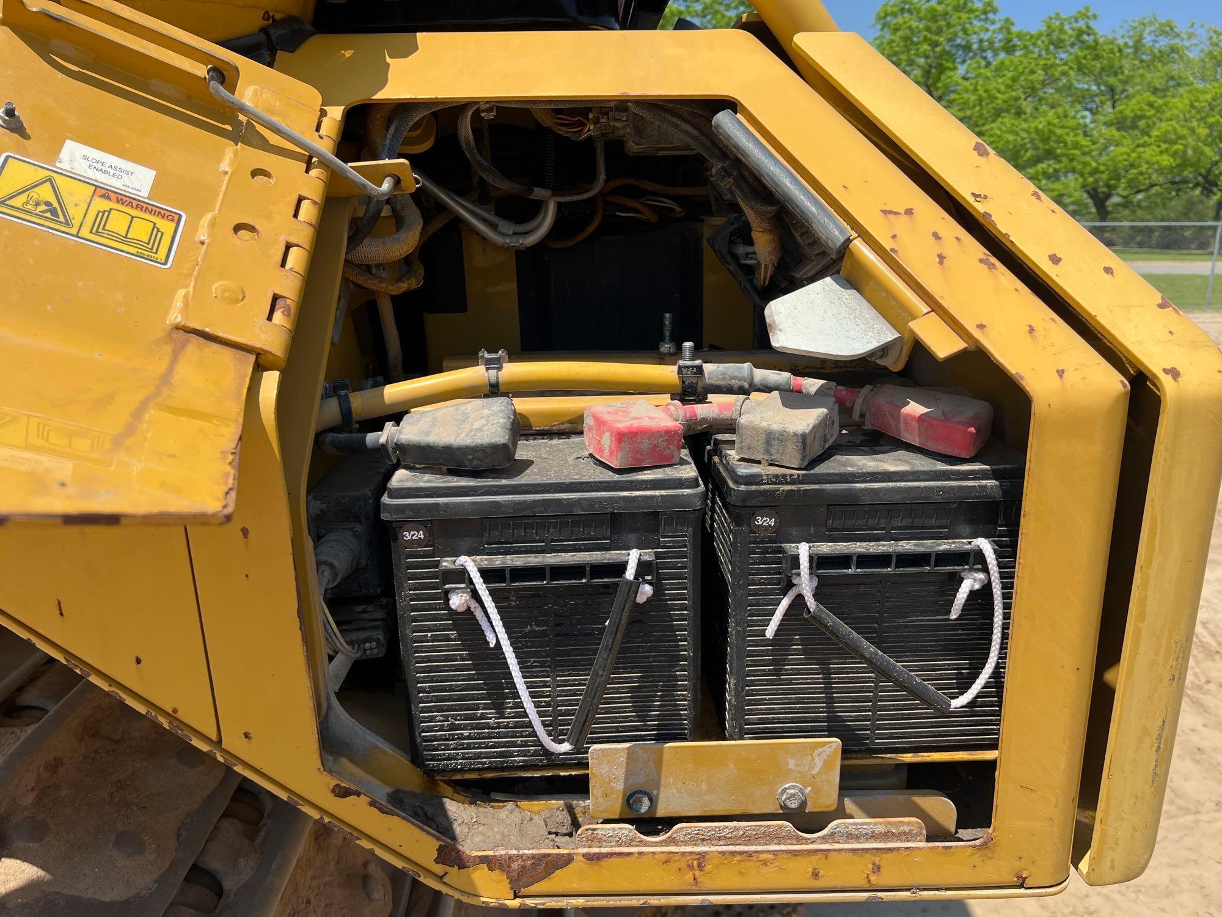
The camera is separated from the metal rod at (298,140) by 80.7cm.
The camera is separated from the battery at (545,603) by 87.0cm.
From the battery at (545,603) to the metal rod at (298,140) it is 36.5cm.
